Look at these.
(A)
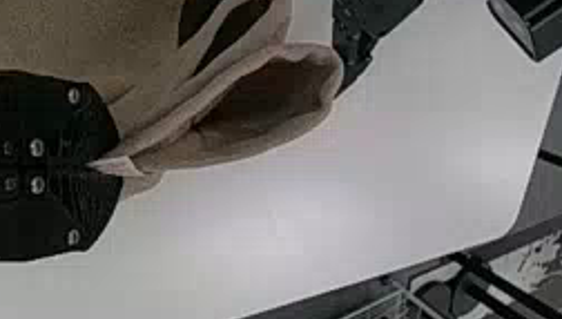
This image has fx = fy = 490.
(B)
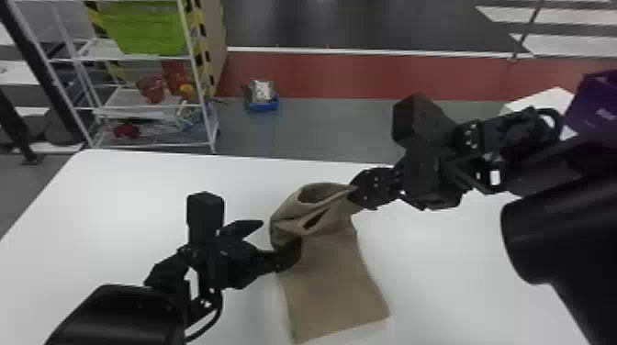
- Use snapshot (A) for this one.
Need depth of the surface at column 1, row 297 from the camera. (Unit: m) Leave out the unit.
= 0.388
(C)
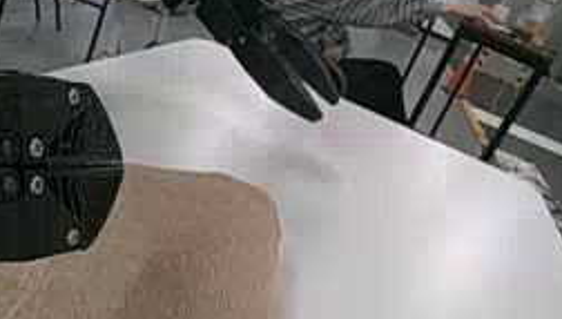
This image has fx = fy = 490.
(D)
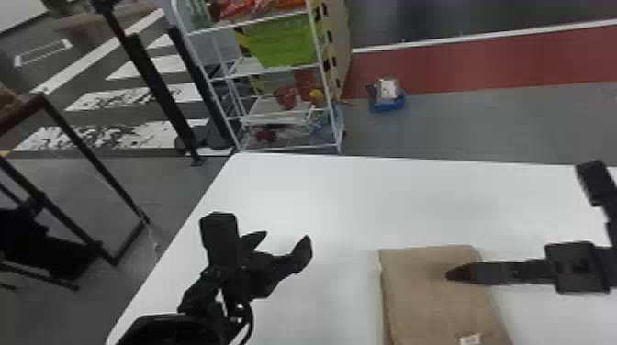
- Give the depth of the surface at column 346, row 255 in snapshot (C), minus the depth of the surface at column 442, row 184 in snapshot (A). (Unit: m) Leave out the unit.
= -0.234
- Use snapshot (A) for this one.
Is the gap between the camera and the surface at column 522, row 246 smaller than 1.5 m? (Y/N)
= N
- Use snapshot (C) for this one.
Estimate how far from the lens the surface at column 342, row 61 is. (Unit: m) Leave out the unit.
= 2.035
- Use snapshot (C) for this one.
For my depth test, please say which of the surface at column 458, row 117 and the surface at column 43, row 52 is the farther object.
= surface at column 458, row 117
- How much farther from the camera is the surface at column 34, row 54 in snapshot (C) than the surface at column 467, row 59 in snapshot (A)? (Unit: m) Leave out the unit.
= 2.001
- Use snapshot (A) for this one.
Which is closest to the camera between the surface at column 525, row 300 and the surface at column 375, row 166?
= surface at column 375, row 166
